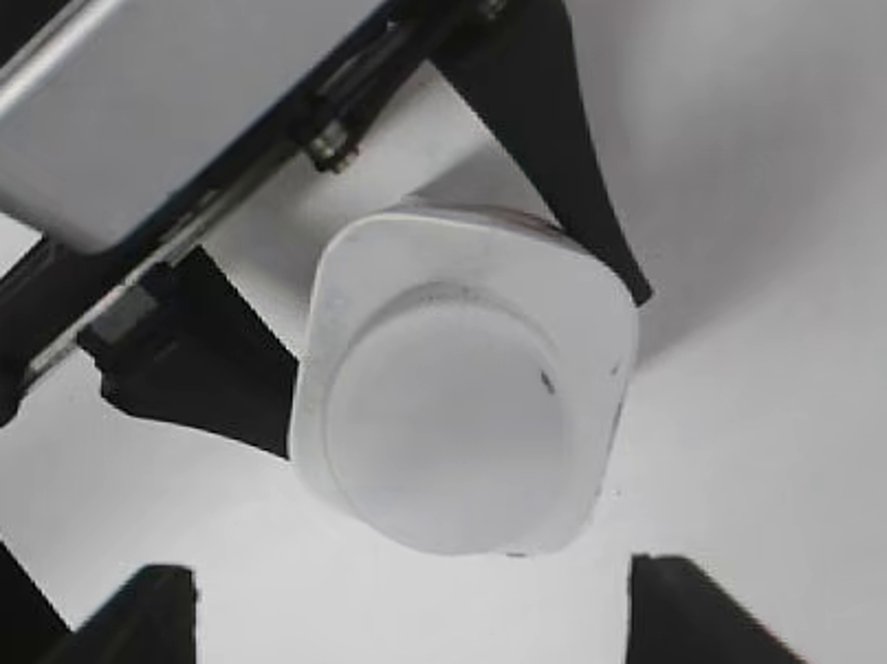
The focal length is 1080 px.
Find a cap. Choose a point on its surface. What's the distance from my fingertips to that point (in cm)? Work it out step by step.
Where the fingertips would meet: pixel (412, 641), depth ≈ 12.1 cm
Cap: pixel (441, 390), depth ≈ 16.9 cm
Forward = object depth − fingertip depth = 16.9 − 12.1 = 4.8 cm
Right of the fingertips ≈ 0.4 cm
Down from the fingertips ≈ -2.9 cm
Distance = √(forward² + right² + down²) = √(4.8² + 0.4² + (-2.9)²) = 5.6 cm
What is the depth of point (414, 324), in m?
0.17
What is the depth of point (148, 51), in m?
0.12
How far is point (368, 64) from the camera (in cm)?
20.0
